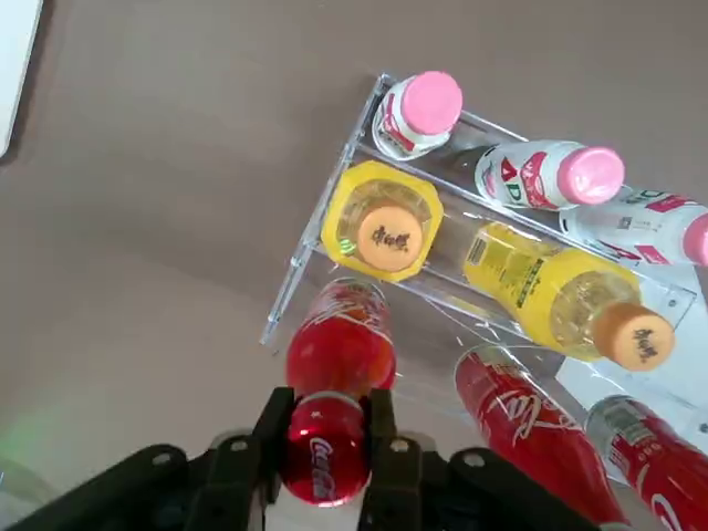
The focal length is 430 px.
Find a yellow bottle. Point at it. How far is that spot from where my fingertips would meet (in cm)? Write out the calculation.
Where the fingertips would meet: at (333, 410), depth ≈ 15.6 cm
Yellow bottle: at (384, 212), depth ≈ 18.5 cm
Forward = object depth - fingertip depth = 18.5 - 15.6 = 2.9 cm
Right of the fingertips ≈ 2.1 cm
Down from the fingertips ≈ -7.6 cm
Straight-line distance = sqrt(forward^2 + right^2 + down^2) = sqrt(2.9^2 + 2.1^2 + (-7.6)^2) = 8.4 cm
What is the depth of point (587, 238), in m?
0.435
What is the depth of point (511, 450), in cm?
22.5
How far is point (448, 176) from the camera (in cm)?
48.0
